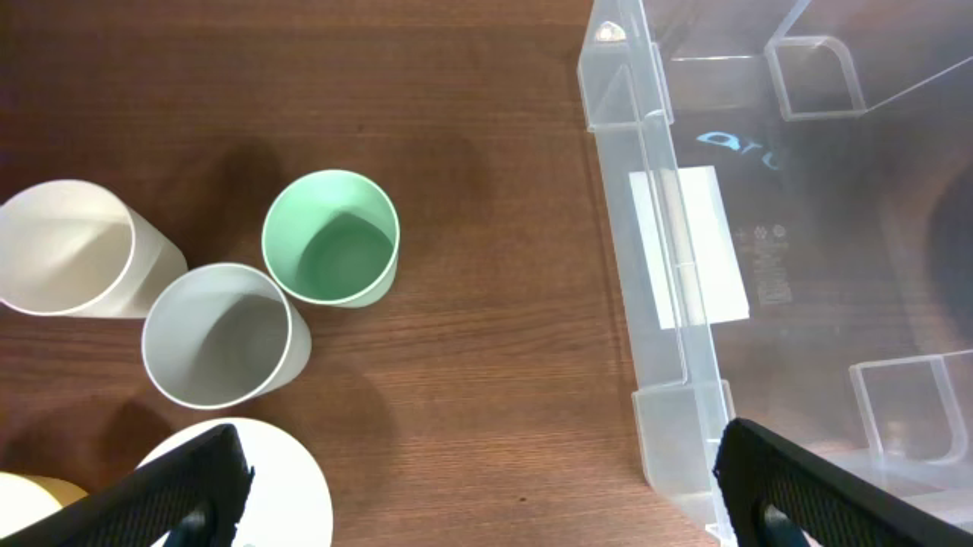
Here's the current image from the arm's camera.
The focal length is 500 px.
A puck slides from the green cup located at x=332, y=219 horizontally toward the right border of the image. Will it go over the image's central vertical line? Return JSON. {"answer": "yes"}
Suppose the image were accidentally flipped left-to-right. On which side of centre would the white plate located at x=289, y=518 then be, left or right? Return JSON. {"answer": "right"}
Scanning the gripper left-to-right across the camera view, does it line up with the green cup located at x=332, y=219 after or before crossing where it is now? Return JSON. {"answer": "before"}
